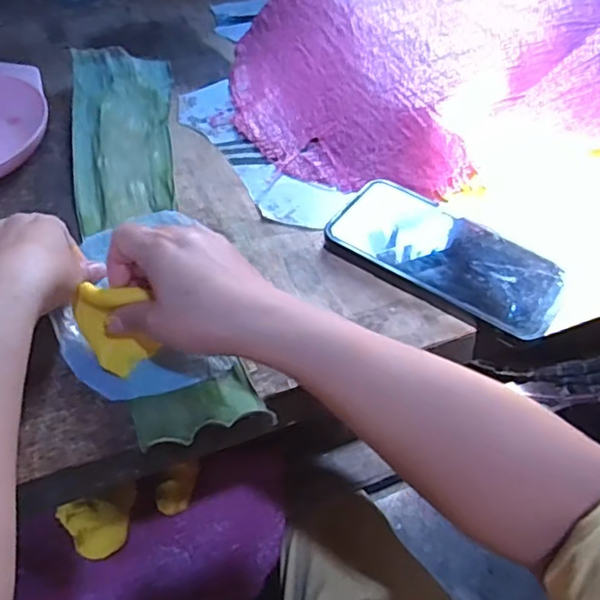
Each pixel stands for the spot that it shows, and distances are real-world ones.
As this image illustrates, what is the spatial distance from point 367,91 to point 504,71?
11.5 cm

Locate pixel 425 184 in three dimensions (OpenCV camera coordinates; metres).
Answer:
(0.096, -0.091, 0.479)

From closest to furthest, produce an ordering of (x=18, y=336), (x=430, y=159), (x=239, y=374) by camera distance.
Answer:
(x=18, y=336), (x=239, y=374), (x=430, y=159)

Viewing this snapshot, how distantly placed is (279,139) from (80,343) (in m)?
0.253

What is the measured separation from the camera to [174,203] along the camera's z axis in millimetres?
483

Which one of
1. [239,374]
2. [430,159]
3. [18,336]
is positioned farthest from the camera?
[430,159]

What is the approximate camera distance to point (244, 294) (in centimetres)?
32.8

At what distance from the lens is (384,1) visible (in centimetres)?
59.8

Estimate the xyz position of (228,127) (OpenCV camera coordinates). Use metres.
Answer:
(-0.066, -0.158, 0.549)

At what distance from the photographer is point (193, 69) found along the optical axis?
0.606 meters

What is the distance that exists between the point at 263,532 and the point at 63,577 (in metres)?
0.192

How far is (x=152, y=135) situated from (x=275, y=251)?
0.582ft

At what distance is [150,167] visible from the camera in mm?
512

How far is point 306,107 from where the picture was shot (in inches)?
21.55

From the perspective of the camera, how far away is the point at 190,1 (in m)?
0.693

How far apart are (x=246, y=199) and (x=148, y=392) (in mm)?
188

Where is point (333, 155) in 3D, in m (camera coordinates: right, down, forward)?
(0.027, -0.123, 0.513)

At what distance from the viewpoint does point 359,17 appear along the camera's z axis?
1.910 ft

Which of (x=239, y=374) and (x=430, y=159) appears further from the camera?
(x=430, y=159)

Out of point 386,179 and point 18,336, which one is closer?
point 18,336

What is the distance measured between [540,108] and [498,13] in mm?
151

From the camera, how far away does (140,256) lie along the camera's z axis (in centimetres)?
35.0
